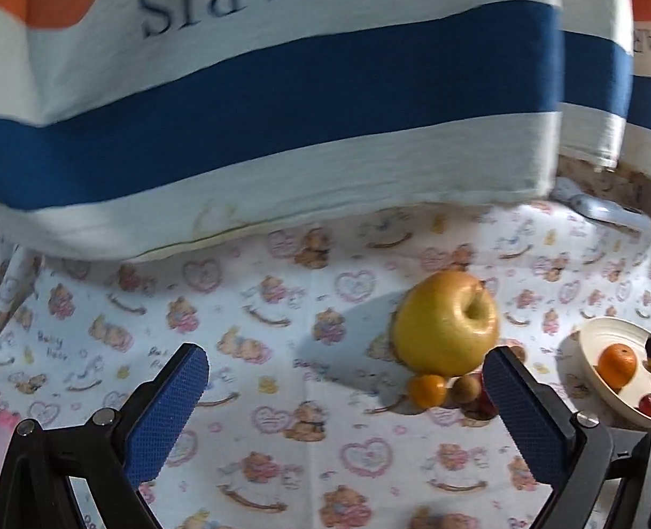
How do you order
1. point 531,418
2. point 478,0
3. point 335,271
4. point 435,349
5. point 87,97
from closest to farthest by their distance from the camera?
1. point 531,418
2. point 478,0
3. point 87,97
4. point 435,349
5. point 335,271

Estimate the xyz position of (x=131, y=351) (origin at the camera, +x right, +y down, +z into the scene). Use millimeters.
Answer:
(-177, 80, 255)

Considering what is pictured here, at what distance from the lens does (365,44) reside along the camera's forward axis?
151 millimetres

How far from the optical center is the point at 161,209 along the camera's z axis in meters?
0.176

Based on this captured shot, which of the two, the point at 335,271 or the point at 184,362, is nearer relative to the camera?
the point at 184,362

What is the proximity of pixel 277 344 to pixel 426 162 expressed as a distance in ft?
0.639

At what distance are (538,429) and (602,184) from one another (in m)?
0.524

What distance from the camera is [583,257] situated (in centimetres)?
28.9

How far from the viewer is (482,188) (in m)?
0.153

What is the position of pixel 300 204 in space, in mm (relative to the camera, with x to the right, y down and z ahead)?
(-14, -34, 183)

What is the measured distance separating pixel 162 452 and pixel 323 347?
21.7 cm

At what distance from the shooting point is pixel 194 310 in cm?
26.9

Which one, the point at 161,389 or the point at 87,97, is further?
the point at 87,97

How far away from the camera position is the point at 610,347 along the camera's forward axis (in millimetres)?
232

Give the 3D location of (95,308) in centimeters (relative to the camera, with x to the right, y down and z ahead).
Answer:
(-21.4, 4.3, 25.0)

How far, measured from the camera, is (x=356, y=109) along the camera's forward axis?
166 millimetres

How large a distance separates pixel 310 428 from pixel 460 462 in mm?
110

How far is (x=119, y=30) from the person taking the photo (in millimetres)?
126

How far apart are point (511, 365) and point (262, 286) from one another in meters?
0.217

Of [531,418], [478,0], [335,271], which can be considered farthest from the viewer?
[335,271]

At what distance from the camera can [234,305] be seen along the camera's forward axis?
0.899 feet

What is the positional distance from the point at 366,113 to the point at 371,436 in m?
0.209
